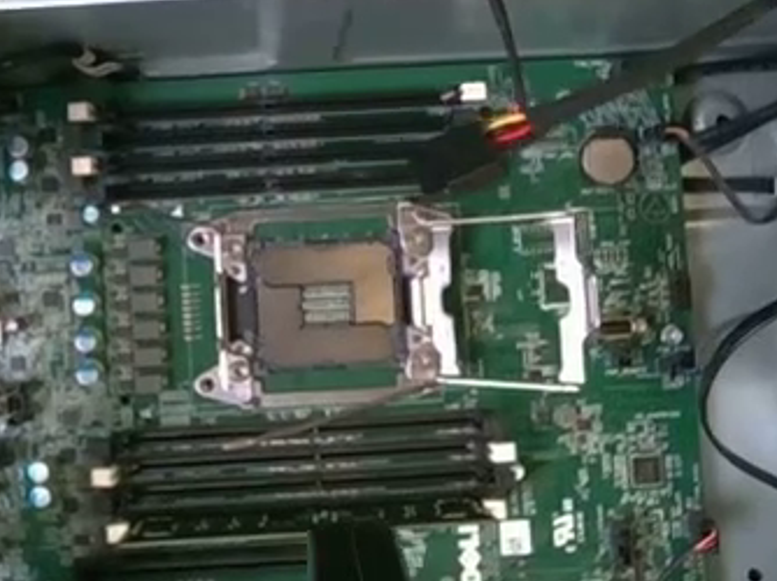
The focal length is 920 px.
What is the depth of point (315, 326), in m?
0.355
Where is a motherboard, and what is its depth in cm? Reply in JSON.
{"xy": [229, 340], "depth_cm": 35.4}
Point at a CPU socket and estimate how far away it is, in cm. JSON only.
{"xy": [331, 317], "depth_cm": 35.6}
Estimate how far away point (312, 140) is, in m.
0.358
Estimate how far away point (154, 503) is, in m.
0.344
